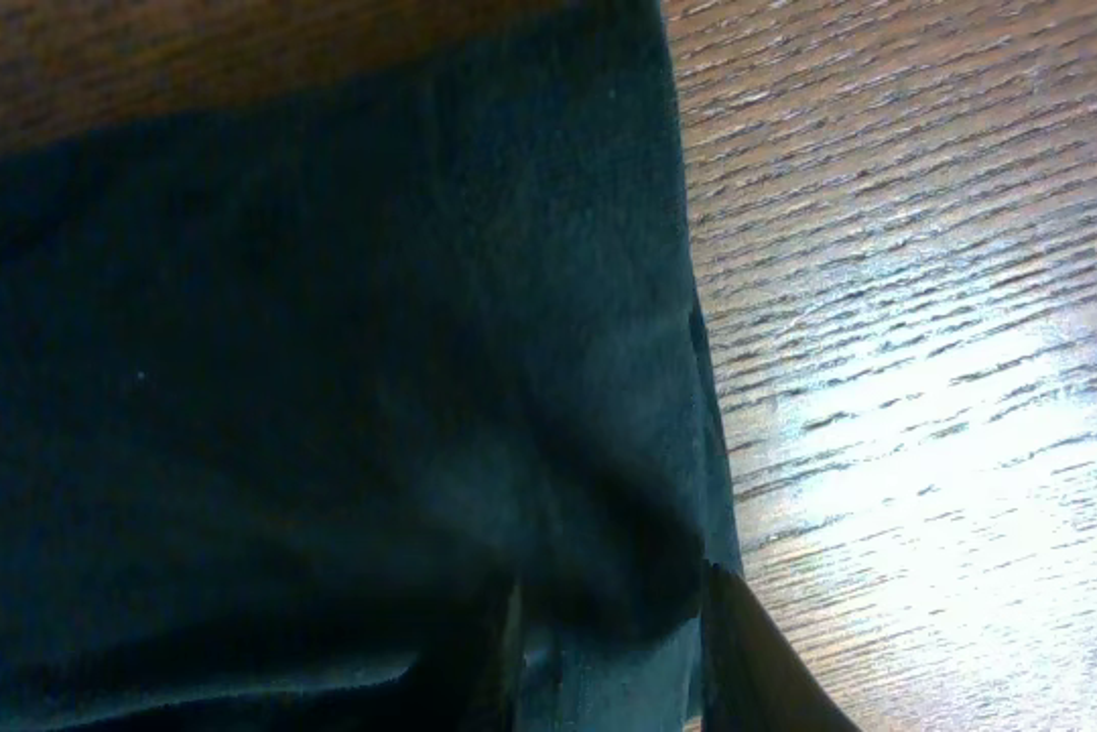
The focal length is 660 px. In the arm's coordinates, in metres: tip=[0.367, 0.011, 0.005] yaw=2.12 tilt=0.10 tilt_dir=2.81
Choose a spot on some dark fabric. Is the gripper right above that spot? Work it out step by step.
Dark fabric: at (332, 397)
Spot straight below the gripper: (583, 559)
Error right in the image ~ -0.035 m
Error up in the image ~ 0.029 m
Image right, in the arm's axes = (cos(yaw), sin(yaw)) = (cos(2.12), sin(2.12)) = (-0.522, 0.853)
Image up, in the arm's axes = (-sin(yaw), cos(yaw)) = (-0.853, -0.522)
Move = error right * image right + error up * image up = -0.035 * (-0.522, 0.853) + 0.029 * (-0.853, -0.522) = (-0.006, -0.045) m
Goal = tip + move = (0.367, 0.011) + (-0.006, -0.045) = (0.361, -0.034) m
Distance to move = sqrt((-0.006)**2 + (-0.045)**2) = 0.045 m
Lined up (within 0.02 m)? 0.045 >= 0.02, so no
